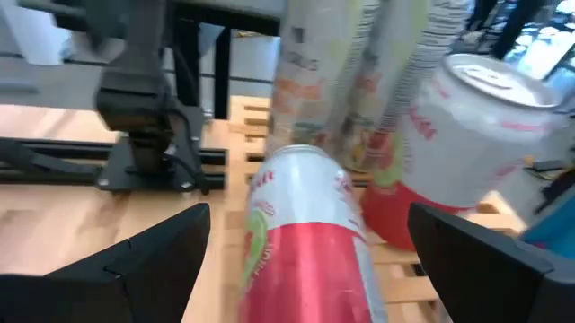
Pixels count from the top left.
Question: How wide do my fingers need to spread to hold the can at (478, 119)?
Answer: I'd put it at 6.0 cm.

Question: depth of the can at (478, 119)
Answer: The camera is 13.4 cm from the can at (478, 119).

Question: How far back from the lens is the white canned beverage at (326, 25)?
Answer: 16.6 cm.

